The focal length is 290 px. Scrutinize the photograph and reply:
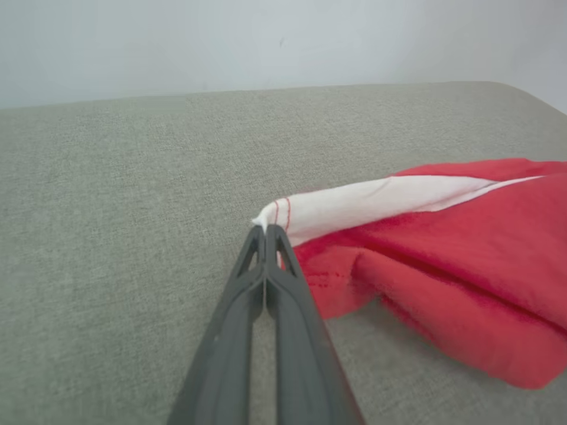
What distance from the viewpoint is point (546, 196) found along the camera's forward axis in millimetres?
162

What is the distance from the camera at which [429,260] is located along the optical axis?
13.9 centimetres

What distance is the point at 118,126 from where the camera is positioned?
204 millimetres

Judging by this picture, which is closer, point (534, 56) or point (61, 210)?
point (61, 210)

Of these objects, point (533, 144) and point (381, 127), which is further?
point (533, 144)

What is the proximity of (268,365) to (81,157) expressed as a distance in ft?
0.539

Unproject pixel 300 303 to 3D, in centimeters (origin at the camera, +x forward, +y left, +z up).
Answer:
(6.9, -0.4, -2.1)

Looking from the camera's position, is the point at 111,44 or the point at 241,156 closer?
the point at 241,156

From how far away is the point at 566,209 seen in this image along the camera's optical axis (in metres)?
0.155

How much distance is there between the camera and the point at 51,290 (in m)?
0.114

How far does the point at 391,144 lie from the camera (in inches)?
9.79

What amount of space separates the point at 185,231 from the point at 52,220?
0.068 m

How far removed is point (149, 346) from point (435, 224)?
0.489 ft

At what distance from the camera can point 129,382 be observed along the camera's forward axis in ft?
0.331

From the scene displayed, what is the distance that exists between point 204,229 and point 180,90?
0.330 metres

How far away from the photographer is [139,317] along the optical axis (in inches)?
4.53

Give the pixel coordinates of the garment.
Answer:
[462,248]

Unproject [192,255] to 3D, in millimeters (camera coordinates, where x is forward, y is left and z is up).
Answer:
(138, 44, -21)
